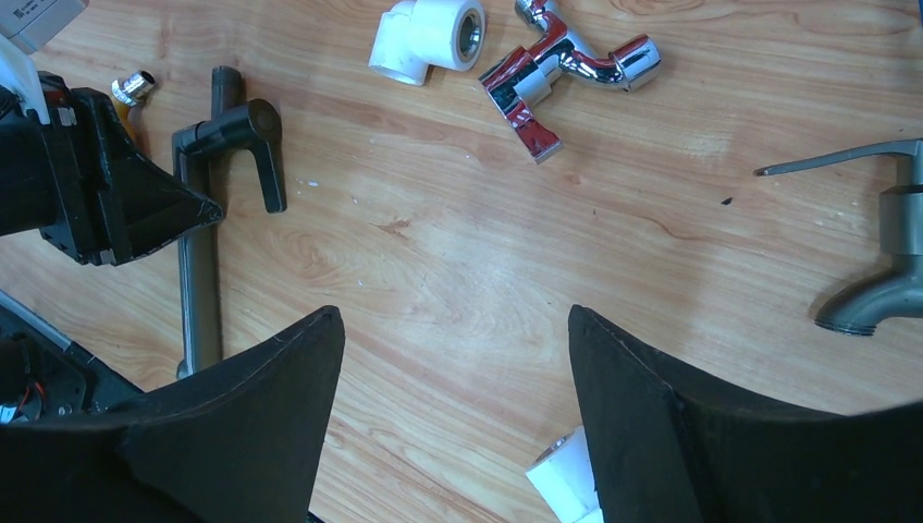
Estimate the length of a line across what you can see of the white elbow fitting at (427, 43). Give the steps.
Physical span ≈ 6.1 cm
Opposite edges: (374, 43), (481, 43)
Apparent span = 481 - 374 = 107 px
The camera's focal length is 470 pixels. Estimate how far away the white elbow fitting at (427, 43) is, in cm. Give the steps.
Depth = focal length * physical span / apparent span = 470 * 6.1 / 107 = 26.8 cm
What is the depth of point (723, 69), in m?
0.224
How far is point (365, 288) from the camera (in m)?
0.303
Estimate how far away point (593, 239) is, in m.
0.246
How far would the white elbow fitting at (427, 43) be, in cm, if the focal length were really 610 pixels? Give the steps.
Depth = focal length * physical span / apparent span = 610 * 6.1 / 107 = 34.8 cm
